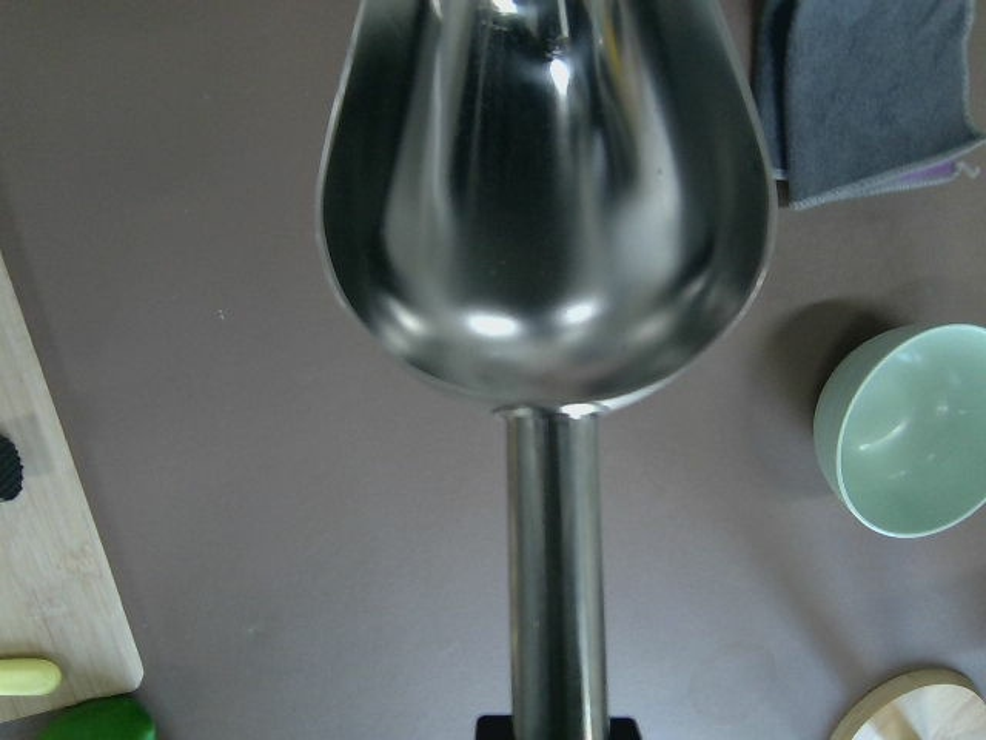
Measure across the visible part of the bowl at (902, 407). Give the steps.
Real size ~ 12.9 cm
Edges: (899, 329), (899, 537)
Size in the image = 537 - 329 = 208 px
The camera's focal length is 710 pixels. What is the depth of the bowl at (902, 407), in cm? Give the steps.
Distance from the camera = focal length * real size / size in the image = 710 * 12.9 / 208 = 44.0 cm
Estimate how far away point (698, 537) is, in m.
0.47
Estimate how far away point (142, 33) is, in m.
0.33
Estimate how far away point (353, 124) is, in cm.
11.2
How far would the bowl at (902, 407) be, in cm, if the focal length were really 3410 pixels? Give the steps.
Distance from the camera = focal length * real size / size in the image = 3410 * 12.9 / 208 = 211.5 cm
